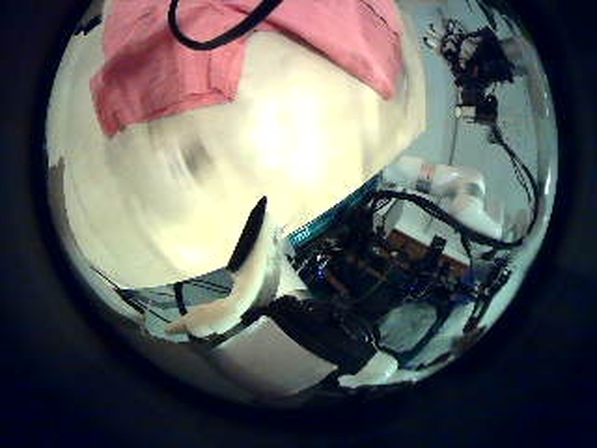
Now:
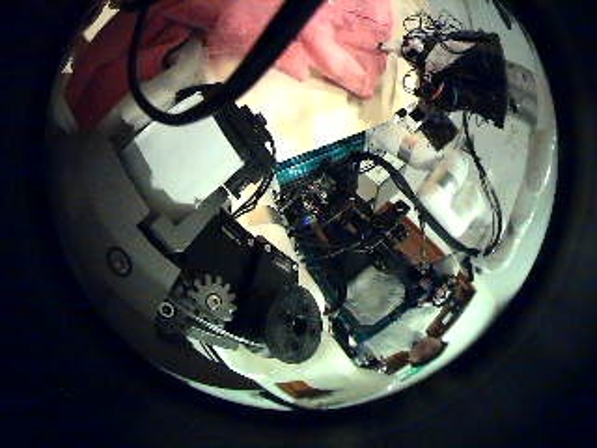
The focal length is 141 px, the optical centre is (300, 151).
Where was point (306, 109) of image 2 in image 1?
[328, 158]
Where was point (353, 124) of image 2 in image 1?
[372, 165]
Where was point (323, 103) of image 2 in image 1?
[345, 148]
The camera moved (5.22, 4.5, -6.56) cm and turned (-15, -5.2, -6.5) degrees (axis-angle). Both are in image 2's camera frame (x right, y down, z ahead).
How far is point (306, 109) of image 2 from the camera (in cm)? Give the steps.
Match in image 1: (328, 158)
Lens distortion: small
Corrected for the turn = (328, 158) rotated by (15, 5.2, 6.5) degrees = (343, 124)
Parallax in x = 343 − 306 = 37 px
Pixels from centre = 343 − 300 = 43 px
Depth = (focal length × move right − pixels from centre × move ahead) / parallax = (141 × 5.22 − 43 × (-6.56)) / 37 = (736.02 − (-282.08)) / 37 = 1018.1 / 37 = 27.5 cm
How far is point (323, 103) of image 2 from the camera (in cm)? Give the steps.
Match in image 1: (345, 148)
Lens distortion: small
Corrected for the turn = (345, 148) rotated by (15, 5.2, 6.5) degrees = (364, 116)
Parallax in x = 364 − 323 = 41 px
Pixels from centre = 364 − 300 = 64 px
Depth = (focal length × move right − pixels from centre × move ahead) / parallax = (141 × 5.22 − 64 × (-6.56)) / 41 = (736.02 − (-419.84)) / 41 = 1155.86 / 41 = 28.2 cm
